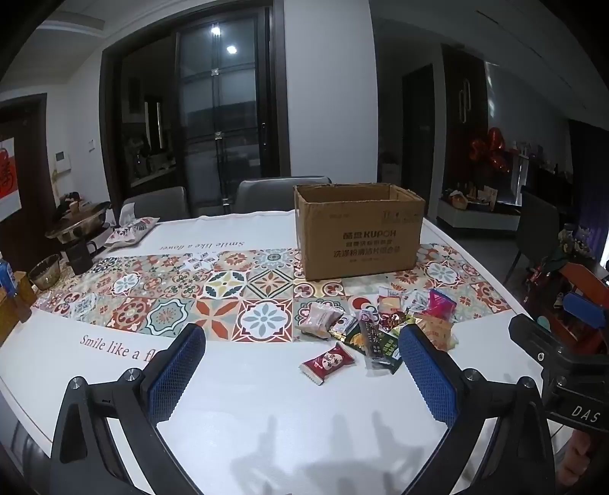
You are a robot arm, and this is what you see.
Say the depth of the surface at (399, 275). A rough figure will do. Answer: 45 cm
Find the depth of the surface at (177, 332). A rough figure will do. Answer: 33 cm
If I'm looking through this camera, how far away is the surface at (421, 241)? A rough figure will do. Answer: 58 cm
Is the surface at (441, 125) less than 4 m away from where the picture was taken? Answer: yes
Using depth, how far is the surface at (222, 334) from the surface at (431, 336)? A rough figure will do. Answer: 30 cm
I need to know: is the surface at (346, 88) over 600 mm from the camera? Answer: yes
